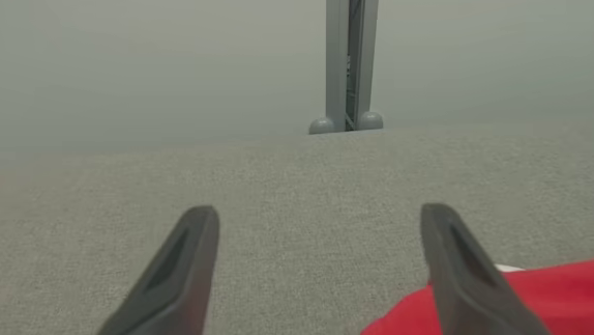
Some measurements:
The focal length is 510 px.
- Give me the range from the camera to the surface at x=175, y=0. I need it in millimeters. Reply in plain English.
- The estimated depth of the surface at x=175, y=0 from the camera is 671 mm.
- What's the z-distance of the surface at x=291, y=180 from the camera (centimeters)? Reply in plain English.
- The surface at x=291, y=180 has a depth from the camera of 40.3 cm.
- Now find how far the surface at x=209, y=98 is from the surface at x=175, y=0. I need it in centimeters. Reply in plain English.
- The surface at x=209, y=98 lies at a distance from the surface at x=175, y=0 of about 14.2 cm.
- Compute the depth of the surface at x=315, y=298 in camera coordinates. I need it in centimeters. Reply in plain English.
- The range from the camera to the surface at x=315, y=298 is 29.0 cm.
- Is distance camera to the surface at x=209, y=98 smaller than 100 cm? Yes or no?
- yes
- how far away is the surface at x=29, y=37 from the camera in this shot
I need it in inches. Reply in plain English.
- The surface at x=29, y=37 appears at a camera distance of 26.9 in.
